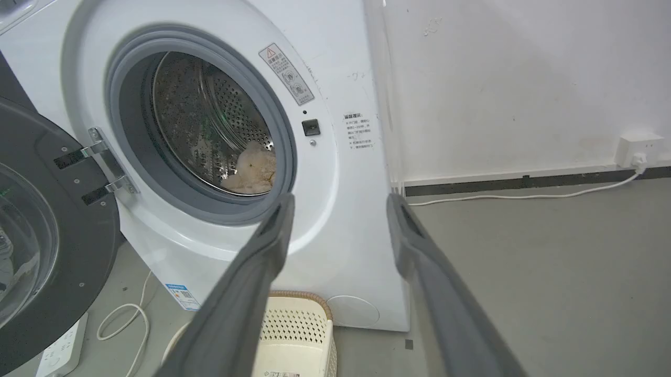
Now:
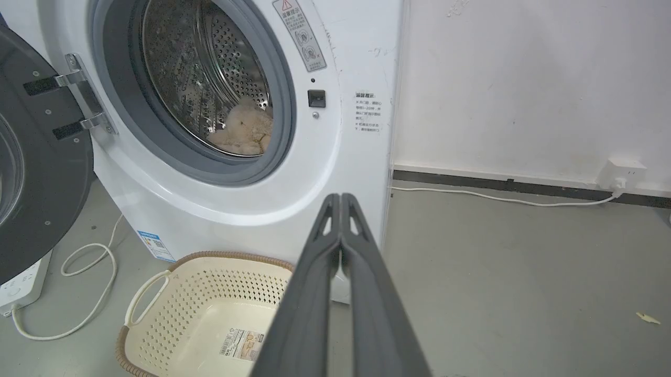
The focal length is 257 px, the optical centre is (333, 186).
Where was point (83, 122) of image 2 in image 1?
[107, 186]
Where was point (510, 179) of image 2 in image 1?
[526, 175]
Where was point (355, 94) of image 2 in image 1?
[344, 116]
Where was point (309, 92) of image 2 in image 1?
[303, 123]
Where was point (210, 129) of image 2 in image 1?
[224, 176]
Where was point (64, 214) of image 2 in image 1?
[96, 274]
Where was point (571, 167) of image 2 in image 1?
[585, 152]
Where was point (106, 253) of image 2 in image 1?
[138, 312]
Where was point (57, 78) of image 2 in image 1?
[83, 150]
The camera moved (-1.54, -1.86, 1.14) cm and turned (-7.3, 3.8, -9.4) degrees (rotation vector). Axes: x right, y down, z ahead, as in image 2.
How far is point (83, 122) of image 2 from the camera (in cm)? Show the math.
Match in image 1: (107, 186)
Lens distortion: too large to triangulate
Depth by eye: about 41.8 cm
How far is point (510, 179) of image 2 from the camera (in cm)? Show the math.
Match in image 1: (526, 175)
Lens distortion: small
Corrected for the turn = (526, 175) rotated by (7.3, -3.8, 9.4) degrees = (503, 173)
Parallax in x = 503 - 510 = -7 px, too small to triangulate
Depth by eye: about 83.8 cm
